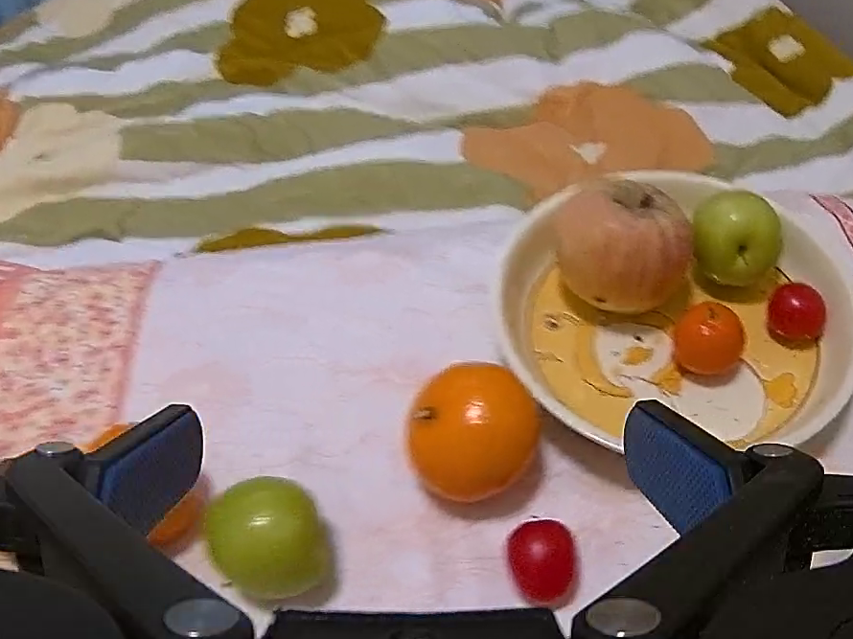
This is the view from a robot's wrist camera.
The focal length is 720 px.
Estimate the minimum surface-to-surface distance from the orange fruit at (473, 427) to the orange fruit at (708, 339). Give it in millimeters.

88

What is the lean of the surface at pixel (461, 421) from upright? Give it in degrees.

67

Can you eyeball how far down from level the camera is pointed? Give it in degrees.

49

